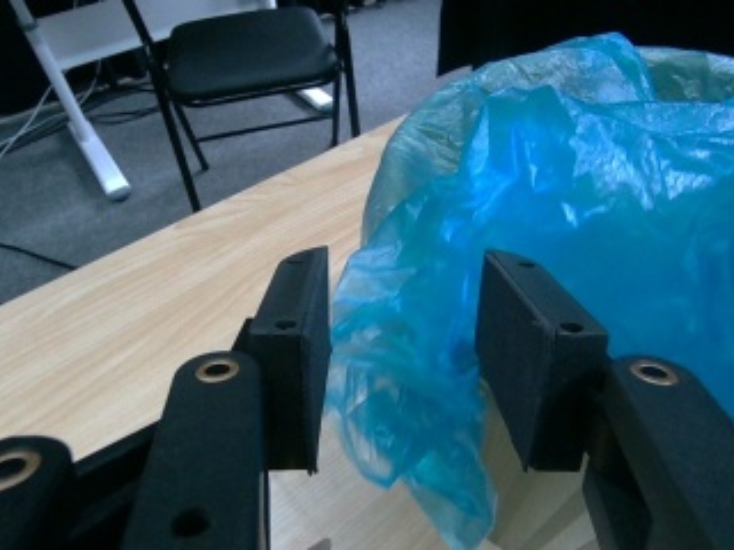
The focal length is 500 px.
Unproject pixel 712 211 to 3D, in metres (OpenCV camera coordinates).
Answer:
(0.089, -0.016, 0.128)

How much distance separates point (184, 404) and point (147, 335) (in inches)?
14.01

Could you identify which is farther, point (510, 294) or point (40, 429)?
point (40, 429)

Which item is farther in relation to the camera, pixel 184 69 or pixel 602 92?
pixel 184 69

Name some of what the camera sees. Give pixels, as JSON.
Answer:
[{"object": "bag", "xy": [606, 195]}]

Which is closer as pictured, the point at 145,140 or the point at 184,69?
the point at 184,69

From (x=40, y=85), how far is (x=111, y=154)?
0.458 m

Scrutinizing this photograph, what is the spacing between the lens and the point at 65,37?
4.878ft

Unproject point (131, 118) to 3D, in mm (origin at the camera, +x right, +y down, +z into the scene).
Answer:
(-853, -570, 1788)

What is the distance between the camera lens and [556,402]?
77 mm

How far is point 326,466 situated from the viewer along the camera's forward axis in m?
0.312

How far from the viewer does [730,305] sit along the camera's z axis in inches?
5.25

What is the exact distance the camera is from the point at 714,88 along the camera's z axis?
22.6 centimetres

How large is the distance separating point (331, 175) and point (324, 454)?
0.296 metres

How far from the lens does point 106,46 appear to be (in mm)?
1556

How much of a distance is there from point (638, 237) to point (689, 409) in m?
0.077

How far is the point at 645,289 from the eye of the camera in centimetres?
12.8

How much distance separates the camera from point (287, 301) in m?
0.085
